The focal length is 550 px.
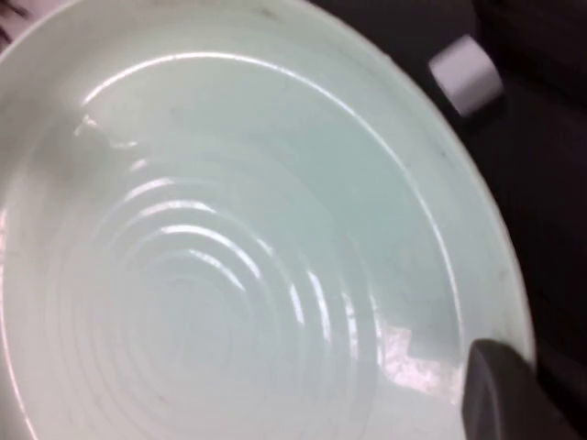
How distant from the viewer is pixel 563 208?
36.3 cm

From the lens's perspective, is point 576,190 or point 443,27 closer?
point 576,190

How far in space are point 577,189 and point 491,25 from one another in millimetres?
154

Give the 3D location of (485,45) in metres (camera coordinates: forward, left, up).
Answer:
(0.438, -0.151, 0.146)

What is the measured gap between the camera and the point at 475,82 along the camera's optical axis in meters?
0.404

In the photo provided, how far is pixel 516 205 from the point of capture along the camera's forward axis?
0.379 m

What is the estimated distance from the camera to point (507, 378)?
97 mm

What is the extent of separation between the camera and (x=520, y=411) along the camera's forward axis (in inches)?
3.44

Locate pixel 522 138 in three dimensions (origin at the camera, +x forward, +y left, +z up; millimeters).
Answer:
(397, -163, 66)

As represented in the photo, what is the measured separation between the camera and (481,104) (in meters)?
0.414

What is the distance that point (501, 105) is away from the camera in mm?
413

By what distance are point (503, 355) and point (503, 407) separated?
0.055ft

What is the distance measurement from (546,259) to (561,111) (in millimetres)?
110

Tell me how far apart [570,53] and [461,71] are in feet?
0.236

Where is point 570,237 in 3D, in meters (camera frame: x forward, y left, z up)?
(0.354, -0.176, -0.004)

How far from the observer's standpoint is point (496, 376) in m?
0.099

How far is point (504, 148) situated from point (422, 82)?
9.5 centimetres

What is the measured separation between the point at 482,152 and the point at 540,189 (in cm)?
5.1

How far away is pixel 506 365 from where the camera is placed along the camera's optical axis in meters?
0.102
